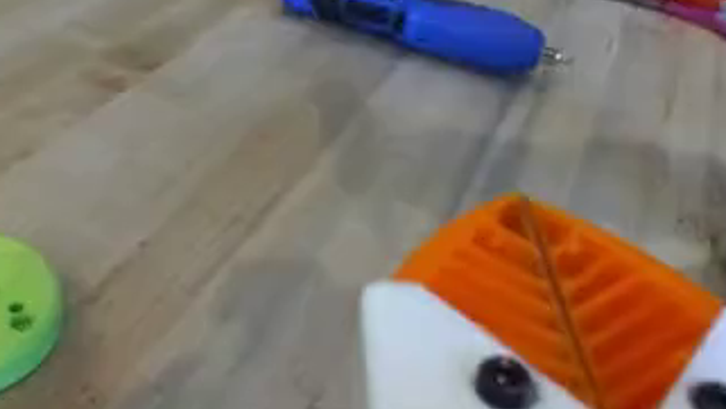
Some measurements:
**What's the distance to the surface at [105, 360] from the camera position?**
0.352 meters.

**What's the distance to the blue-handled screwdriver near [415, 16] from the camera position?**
0.611 meters.

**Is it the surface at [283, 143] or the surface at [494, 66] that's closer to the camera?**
The surface at [283, 143].

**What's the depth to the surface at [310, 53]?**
0.610 meters.

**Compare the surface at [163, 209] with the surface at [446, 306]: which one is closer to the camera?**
The surface at [446, 306].

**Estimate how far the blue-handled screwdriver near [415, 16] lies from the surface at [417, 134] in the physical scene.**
0.115 meters.

